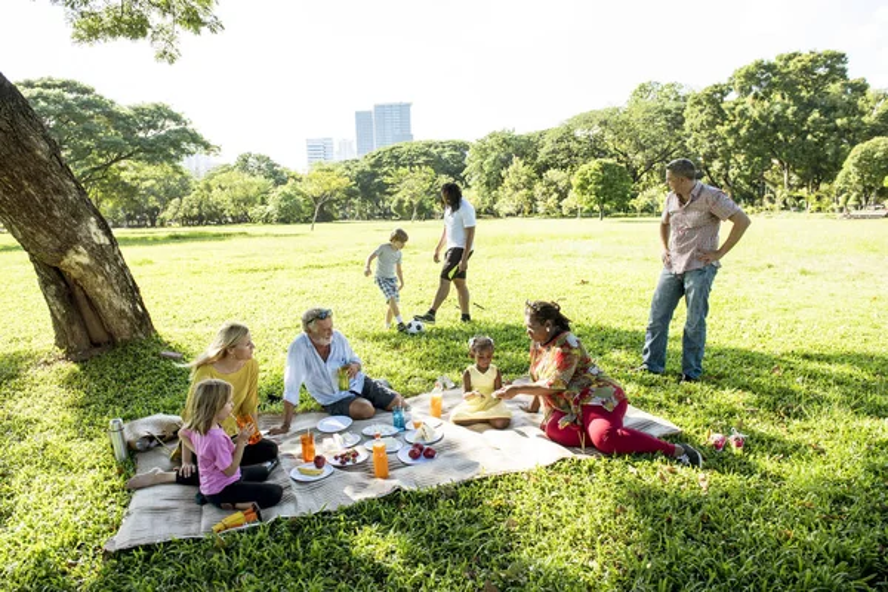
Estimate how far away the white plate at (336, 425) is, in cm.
453.1
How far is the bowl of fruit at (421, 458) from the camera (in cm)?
391.2
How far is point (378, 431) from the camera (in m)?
4.34
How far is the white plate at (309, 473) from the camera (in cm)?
364.8
